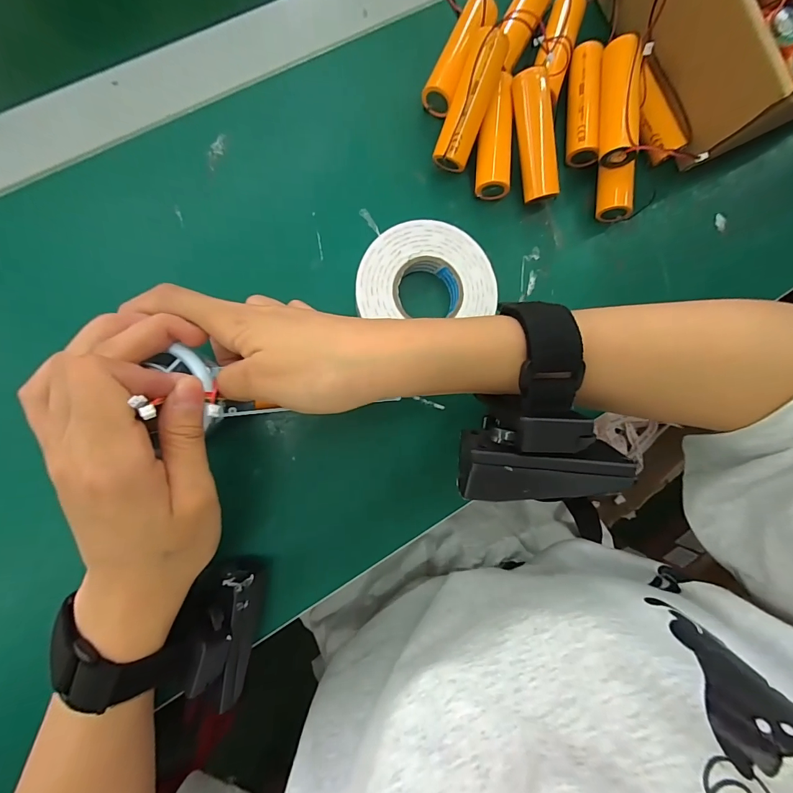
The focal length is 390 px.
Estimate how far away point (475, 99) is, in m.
0.227
